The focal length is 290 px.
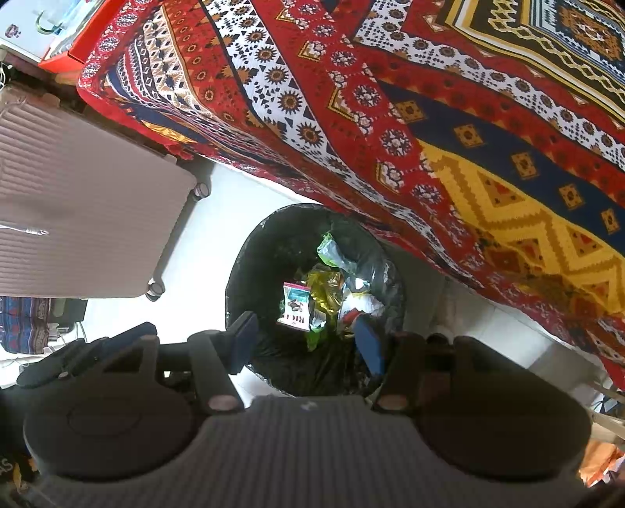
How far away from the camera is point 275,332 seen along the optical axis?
0.526 metres

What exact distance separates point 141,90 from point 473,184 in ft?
0.892

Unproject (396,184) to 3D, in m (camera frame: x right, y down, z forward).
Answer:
(0.045, -0.035, 0.146)

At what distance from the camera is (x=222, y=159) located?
1.155ft

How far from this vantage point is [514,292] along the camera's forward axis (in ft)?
0.582

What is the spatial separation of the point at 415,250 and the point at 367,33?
0.732 ft

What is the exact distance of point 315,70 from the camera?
150 mm

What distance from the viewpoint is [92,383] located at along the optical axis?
5.2 cm

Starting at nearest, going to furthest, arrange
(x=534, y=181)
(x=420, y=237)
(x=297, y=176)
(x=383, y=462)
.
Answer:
(x=383, y=462), (x=534, y=181), (x=420, y=237), (x=297, y=176)

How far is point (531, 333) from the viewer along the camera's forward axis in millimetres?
676

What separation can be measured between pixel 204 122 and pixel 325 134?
0.407 feet

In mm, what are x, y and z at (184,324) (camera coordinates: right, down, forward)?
(-444, 262, 942)

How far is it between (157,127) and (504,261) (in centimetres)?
37.5

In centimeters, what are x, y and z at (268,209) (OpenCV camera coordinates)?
(-12.7, -12.5, 88.6)

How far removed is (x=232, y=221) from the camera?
91.6cm

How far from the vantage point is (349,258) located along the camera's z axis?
0.546 metres

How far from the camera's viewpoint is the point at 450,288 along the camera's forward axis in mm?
736

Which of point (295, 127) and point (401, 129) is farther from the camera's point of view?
point (295, 127)

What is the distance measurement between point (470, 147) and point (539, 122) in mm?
48

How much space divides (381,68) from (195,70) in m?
0.139

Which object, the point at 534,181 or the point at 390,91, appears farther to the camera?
the point at 390,91

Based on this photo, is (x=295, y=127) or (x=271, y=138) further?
(x=271, y=138)

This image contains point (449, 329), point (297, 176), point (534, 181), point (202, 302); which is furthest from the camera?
point (202, 302)
